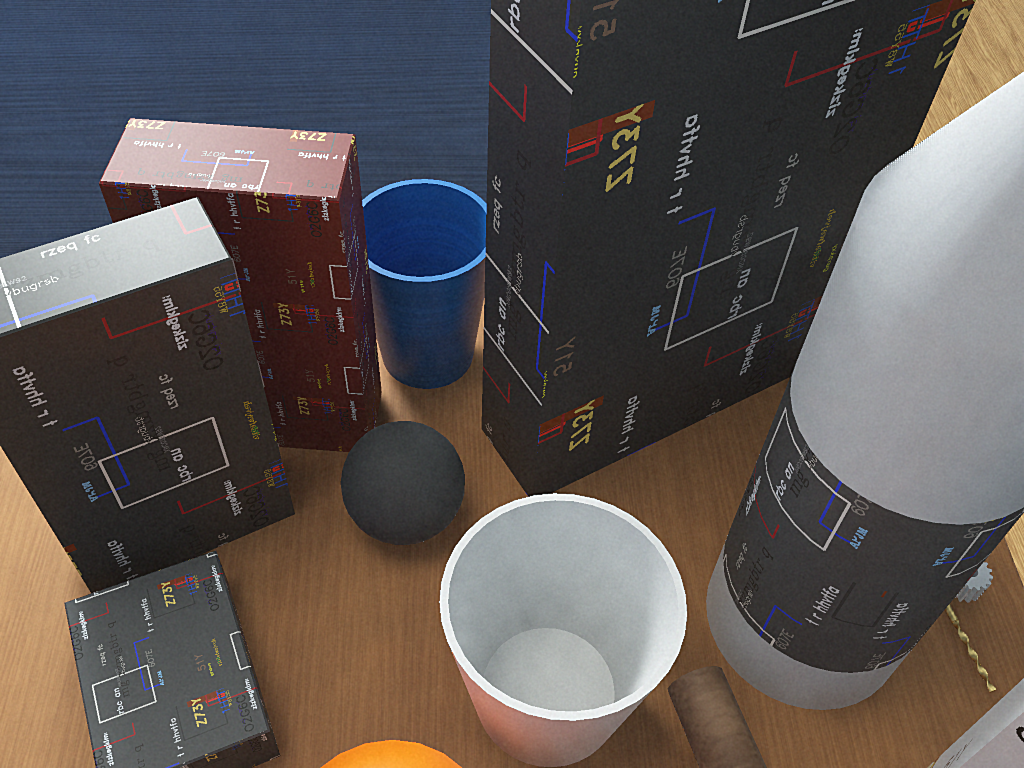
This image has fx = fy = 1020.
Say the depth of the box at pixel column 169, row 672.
16.1 inches

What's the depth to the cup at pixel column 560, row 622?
17.7 inches

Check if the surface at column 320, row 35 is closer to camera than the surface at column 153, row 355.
no

